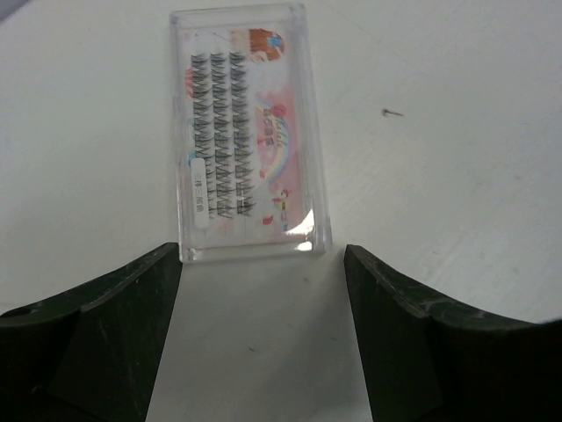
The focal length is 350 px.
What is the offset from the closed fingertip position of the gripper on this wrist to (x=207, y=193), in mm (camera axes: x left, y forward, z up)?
(24, 3, 26)

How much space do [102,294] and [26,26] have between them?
15.5 centimetres

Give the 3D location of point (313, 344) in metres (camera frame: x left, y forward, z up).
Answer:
(-0.016, 0.143, -0.054)

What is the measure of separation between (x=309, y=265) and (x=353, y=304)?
2.5 cm

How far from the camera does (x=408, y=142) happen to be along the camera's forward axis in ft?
0.520

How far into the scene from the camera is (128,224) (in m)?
0.151

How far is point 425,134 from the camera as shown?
159mm

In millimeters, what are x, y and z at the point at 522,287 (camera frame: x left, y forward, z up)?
(-108, 148, -32)

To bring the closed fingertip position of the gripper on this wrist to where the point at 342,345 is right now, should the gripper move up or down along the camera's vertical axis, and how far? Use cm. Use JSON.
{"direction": "down", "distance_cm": 3.8}

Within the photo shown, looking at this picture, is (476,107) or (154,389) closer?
(154,389)

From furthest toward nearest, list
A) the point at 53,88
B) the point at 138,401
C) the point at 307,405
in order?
the point at 53,88
the point at 307,405
the point at 138,401

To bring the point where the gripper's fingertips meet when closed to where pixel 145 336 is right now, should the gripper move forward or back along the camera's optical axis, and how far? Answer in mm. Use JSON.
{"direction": "back", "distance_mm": 38}

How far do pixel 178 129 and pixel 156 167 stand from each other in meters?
0.020

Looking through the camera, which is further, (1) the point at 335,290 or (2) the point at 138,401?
(1) the point at 335,290

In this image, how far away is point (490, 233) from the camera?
15.2 cm

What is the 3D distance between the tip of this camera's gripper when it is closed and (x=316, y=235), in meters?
0.025

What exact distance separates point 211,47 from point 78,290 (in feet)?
0.412

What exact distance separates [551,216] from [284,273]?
0.123 m

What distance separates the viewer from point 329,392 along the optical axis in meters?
0.140

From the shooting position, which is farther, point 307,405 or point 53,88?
point 53,88

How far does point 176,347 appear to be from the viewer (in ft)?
0.468

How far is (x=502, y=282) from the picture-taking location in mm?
148

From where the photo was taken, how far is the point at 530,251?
0.493ft

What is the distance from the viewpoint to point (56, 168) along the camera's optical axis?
155mm

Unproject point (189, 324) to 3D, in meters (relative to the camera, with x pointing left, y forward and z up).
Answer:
(0.036, 0.144, -0.046)

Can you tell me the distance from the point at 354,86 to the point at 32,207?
0.157 m

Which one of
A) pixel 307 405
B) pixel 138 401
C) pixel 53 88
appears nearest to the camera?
pixel 138 401
